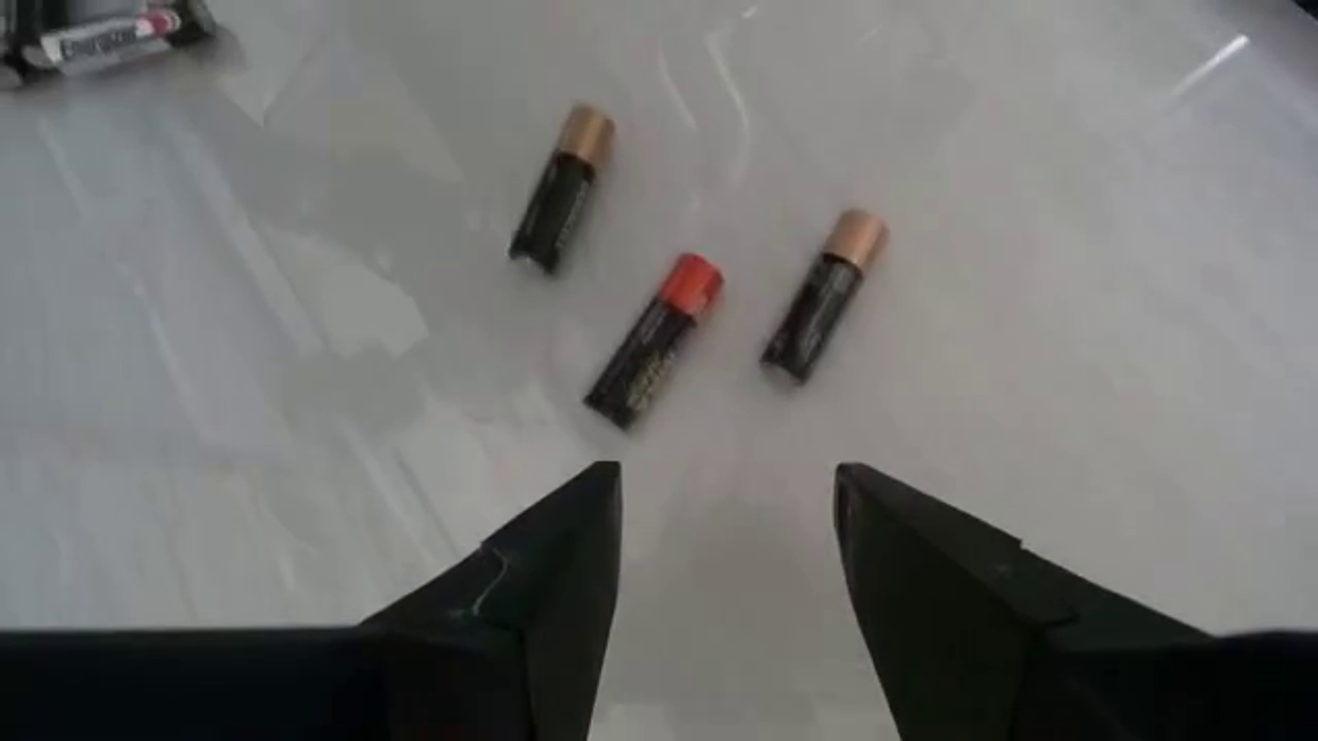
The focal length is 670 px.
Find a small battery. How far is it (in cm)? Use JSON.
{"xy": [583, 151], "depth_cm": 18.9}
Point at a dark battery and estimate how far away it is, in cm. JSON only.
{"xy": [620, 398], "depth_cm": 16.8}
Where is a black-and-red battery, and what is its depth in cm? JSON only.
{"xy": [66, 38], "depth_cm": 22.1}
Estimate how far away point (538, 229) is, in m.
0.184
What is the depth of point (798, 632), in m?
0.160
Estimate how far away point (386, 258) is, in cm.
19.8
